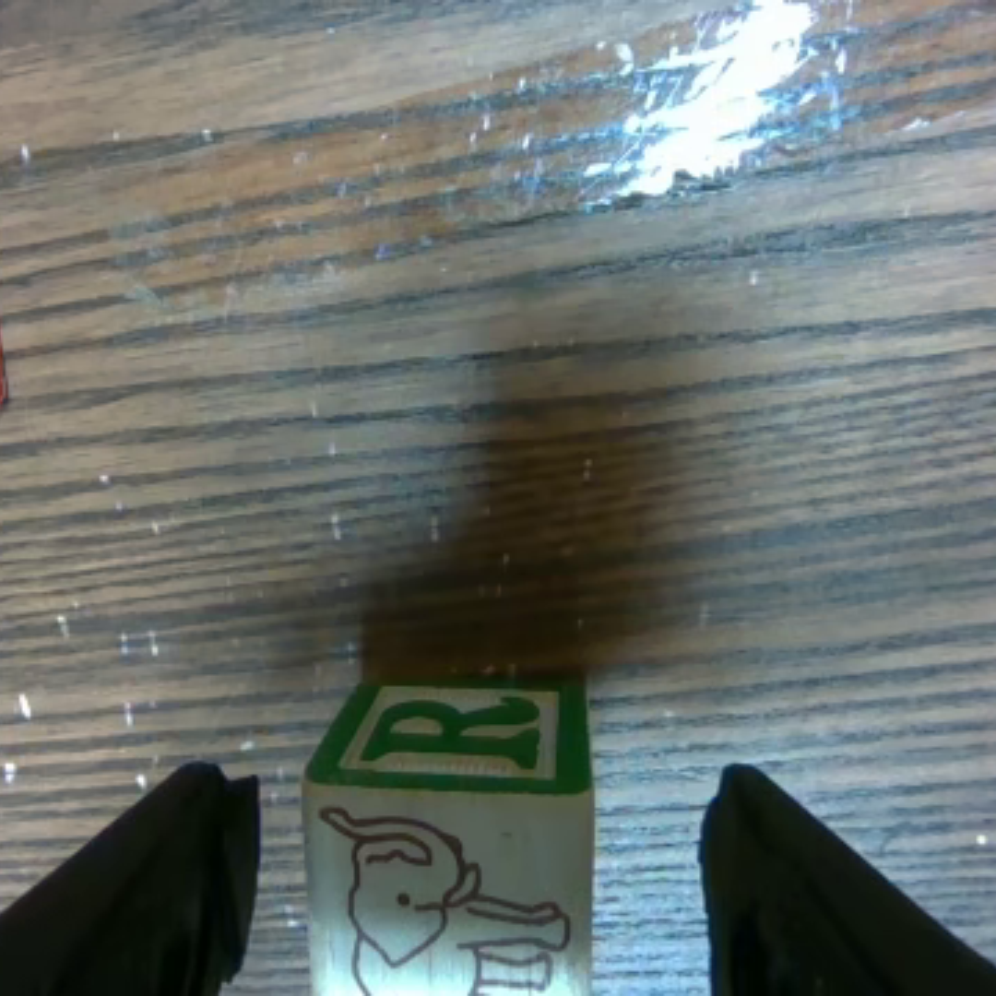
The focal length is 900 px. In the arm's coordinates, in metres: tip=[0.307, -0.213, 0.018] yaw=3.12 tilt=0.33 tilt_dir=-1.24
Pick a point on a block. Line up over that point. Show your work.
Block: at (449, 776)
Spot straight below the gripper: (438, 819)
Error right in the picture ~ 0.002 m
Error up in the picture ~ 0.007 m
Picture right, in the arm's axes = (cos(yaw), sin(yaw)) = (cos(3.12), sin(3.12)) = (-1.000, 0.022)
Picture up, in the arm's axes = (-sin(yaw), cos(yaw)) = (-0.022, -1.000)
Move = error right * picture right + error up * picture up = 0.002 * (-1.000, 0.022) + 0.007 * (-0.022, -1.000) = (-0.002, -0.007) m
New position = tip + move = (0.307, -0.213) + (-0.002, -0.007) = (0.305, -0.220) m
Length of the move = sqrt((-0.002)**2 + (-0.007)**2) = 0.007 m
Already lined up (within 0.02 m)? 0.007 < 0.02, so yes
